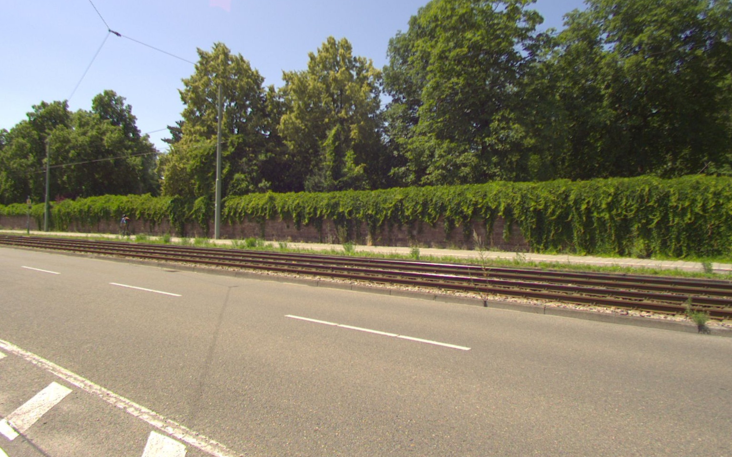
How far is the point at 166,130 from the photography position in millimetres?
66800

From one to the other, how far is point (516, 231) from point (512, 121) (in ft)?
19.5

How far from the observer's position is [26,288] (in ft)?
32.6

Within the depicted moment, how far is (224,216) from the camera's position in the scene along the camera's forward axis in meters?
32.1

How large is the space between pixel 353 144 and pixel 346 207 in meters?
10.7

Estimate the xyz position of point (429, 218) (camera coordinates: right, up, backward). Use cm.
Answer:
(298, 47, -2308)

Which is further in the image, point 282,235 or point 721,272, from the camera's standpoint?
point 282,235

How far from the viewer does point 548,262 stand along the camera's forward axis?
55.9 ft

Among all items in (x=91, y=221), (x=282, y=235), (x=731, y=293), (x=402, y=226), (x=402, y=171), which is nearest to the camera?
(x=731, y=293)

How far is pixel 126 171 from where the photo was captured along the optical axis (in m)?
55.0

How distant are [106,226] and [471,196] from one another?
3568 centimetres

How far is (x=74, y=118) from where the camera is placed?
65.2 m

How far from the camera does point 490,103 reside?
2570 cm

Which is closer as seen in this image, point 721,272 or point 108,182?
point 721,272

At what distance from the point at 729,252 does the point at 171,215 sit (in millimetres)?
33277

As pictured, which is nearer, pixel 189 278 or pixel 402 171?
pixel 189 278

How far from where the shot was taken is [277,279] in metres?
11.8

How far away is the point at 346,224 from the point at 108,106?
5067cm

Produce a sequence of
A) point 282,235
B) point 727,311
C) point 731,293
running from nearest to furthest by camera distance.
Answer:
point 727,311 < point 731,293 < point 282,235

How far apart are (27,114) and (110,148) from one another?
59.6ft

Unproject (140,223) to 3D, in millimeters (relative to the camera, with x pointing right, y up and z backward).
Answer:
(-19356, 452, -39391)

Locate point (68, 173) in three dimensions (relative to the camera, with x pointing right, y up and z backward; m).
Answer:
(-33.70, 6.00, -51.15)

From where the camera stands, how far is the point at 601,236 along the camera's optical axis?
1894 cm
